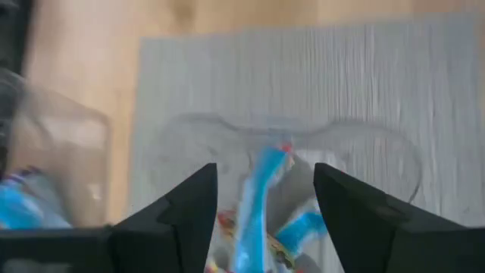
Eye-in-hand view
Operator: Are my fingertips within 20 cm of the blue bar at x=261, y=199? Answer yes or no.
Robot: Yes.
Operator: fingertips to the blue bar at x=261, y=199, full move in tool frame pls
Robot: Right: 0.6 cm; down: 6.9 cm; forward: 8.2 cm.
